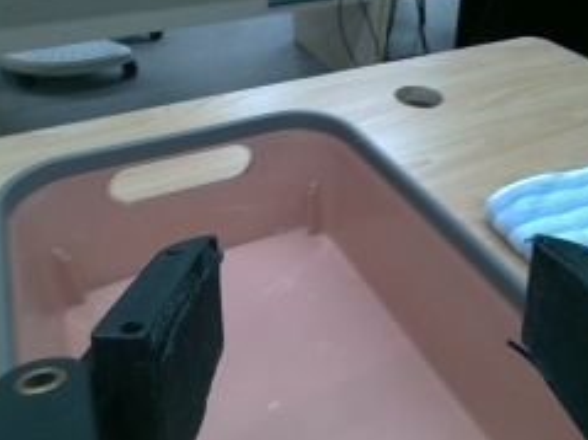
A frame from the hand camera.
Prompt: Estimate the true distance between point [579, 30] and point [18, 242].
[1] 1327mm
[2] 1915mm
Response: 1

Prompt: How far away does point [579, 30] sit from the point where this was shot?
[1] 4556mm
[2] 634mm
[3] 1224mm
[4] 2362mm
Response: 3

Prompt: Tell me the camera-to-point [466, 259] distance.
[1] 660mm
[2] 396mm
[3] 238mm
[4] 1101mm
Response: 3

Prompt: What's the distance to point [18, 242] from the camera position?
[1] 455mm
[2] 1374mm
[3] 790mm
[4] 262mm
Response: 4

